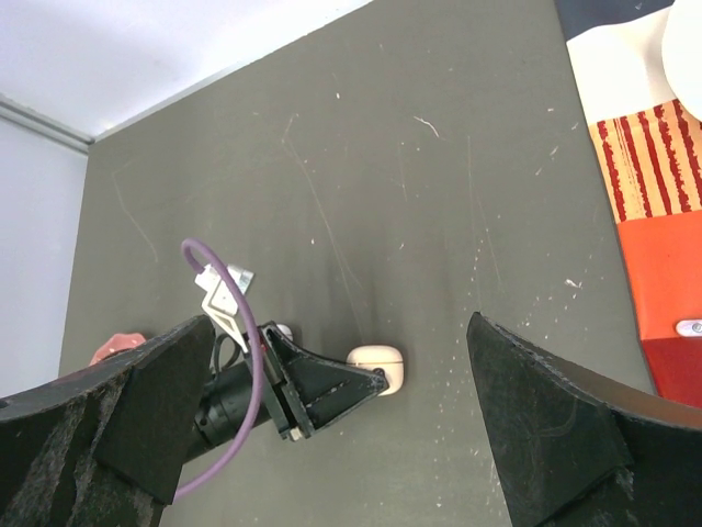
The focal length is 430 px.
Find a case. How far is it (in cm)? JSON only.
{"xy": [378, 357], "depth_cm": 39.7}
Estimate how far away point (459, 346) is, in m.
0.391
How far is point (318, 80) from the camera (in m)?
0.556
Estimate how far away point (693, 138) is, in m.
0.329
